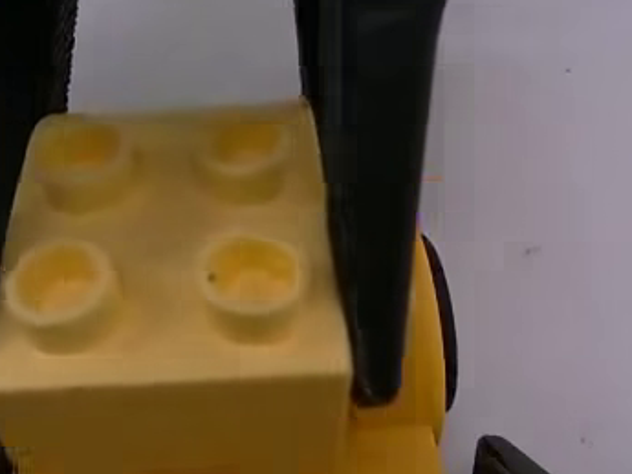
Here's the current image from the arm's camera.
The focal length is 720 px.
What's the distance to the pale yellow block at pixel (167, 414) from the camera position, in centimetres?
6.6
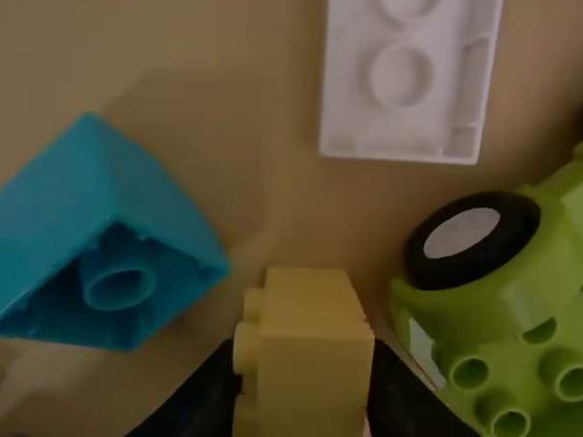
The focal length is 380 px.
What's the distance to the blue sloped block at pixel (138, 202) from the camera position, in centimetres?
7.0
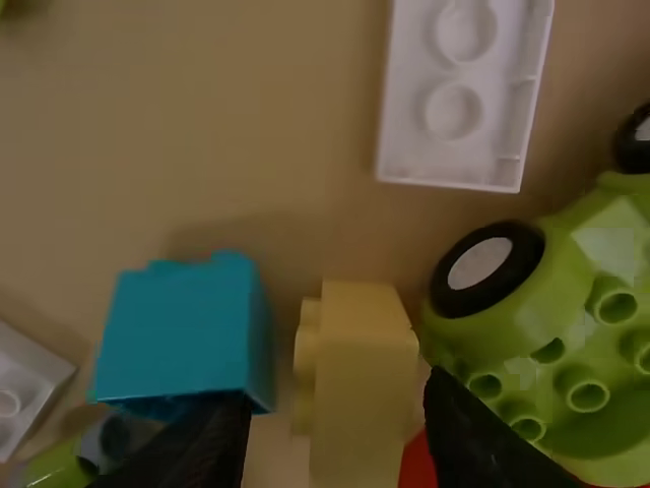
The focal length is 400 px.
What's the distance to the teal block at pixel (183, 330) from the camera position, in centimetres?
8.2
